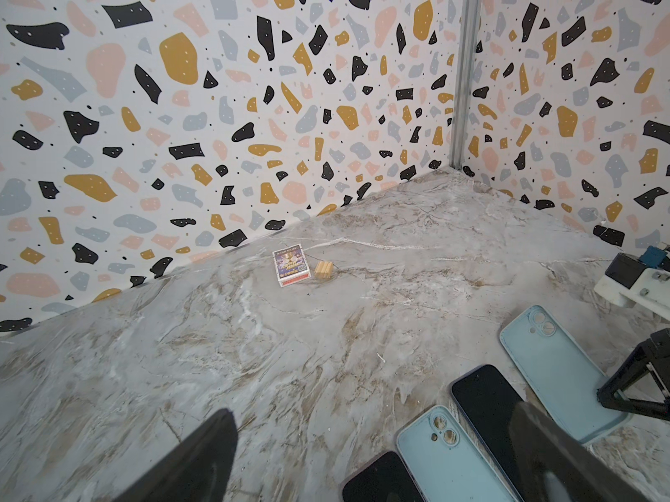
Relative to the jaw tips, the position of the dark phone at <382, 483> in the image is lower.
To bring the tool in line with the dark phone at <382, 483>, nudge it right.
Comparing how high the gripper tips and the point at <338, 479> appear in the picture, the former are higher.
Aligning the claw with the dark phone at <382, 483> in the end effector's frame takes 0.012 m right and 0.238 m down.
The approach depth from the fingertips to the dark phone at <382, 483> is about 0.107 m.
